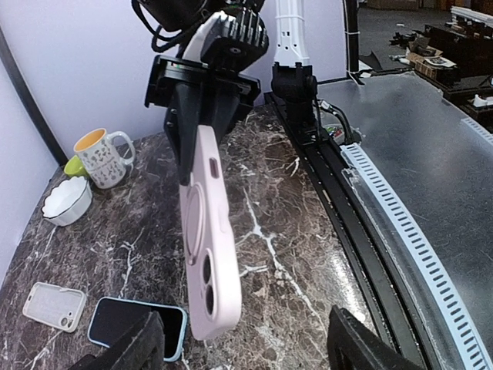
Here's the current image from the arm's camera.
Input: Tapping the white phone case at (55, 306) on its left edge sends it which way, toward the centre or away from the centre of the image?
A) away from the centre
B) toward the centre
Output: B)
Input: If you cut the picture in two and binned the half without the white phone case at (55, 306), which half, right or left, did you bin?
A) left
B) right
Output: B)
